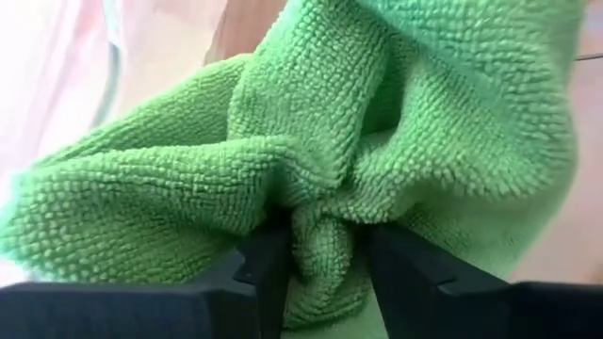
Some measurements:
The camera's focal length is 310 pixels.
Input: If the end effector should aim straight at the green cloth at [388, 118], what in-plane move is needed? Use centimeters. Roughly is fine. Use a full sentence.
Output: Depth aside, aligning with the green cloth needs a move of 2 cm right and 4 cm up.
Input: Guess how far the green cloth is from the lens. Use centimeters. Roughly is fine. Use a full sentence.
Output: From where the picture was taken, the green cloth is about 10 cm away.
